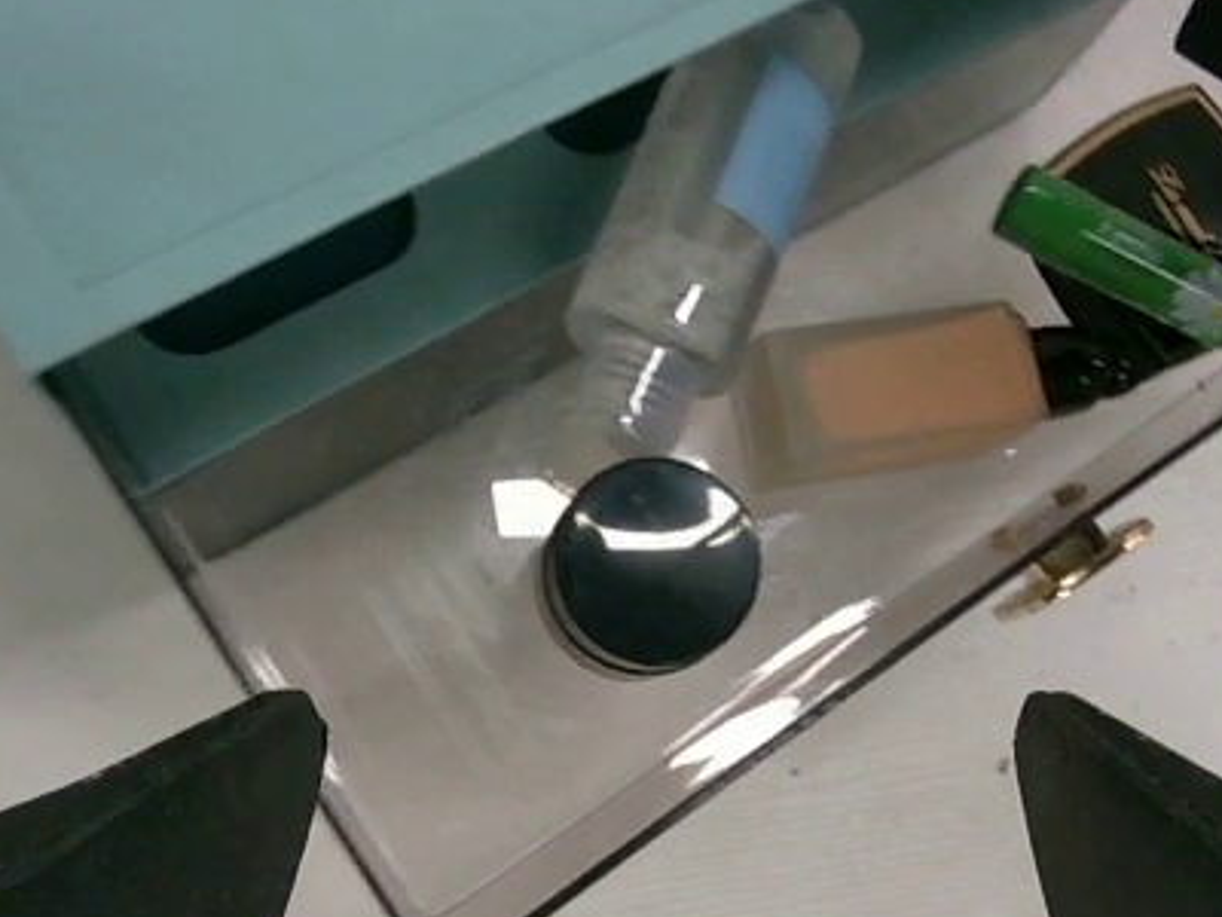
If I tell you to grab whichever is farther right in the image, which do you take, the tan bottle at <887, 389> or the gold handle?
the gold handle
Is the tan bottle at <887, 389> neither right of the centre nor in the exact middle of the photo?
no
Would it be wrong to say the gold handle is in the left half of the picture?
yes
